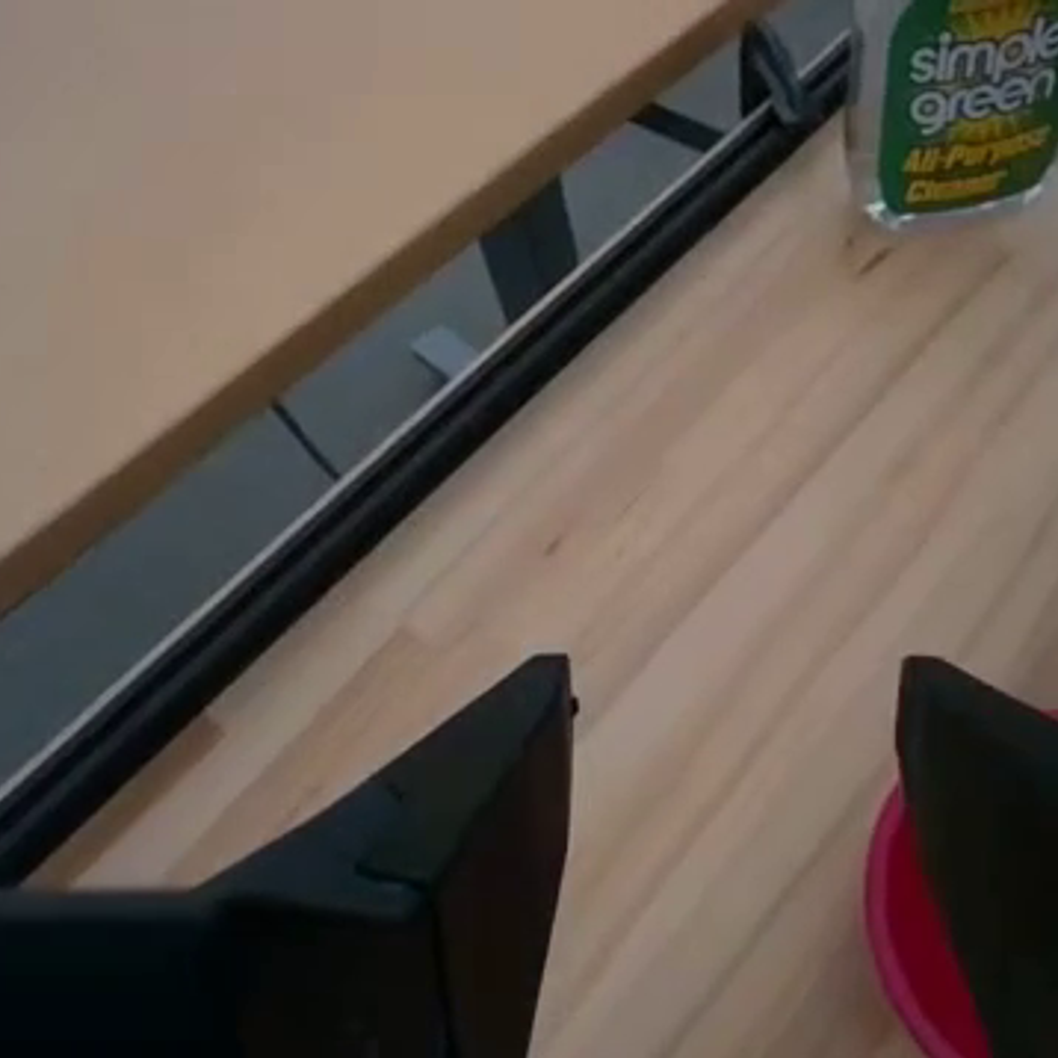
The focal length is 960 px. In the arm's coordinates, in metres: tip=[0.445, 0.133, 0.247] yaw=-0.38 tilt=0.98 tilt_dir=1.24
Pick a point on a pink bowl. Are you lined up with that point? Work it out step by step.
Pink bowl: at (914, 961)
Where the gripper would land if it went straight down: (768, 1045)
Error right in the picture ≈ 0.042 m
Error up in the picture ≈ 0.013 m
Picture right, in the arm's axes = (cos(yaw), sin(yaw)) = (cos(-0.38), sin(-0.38)) = (0.929, -0.371)
Picture up, in the arm's axes = (-sin(yaw), cos(yaw)) = (0.371, 0.929)
Move = error right × picture right + error up × picture up = 0.042 × (0.929, -0.371) + 0.013 × (0.371, 0.929) = (0.044, -0.004) m
Goal = tip + move = (0.445, 0.133) + (0.044, -0.004) = (0.489, 0.129) m
Length of the move = √(0.044² + (-0.004)²) = 0.044 m
Lined up (within 0.02 m)? 0.044 ≥ 0.02, so no
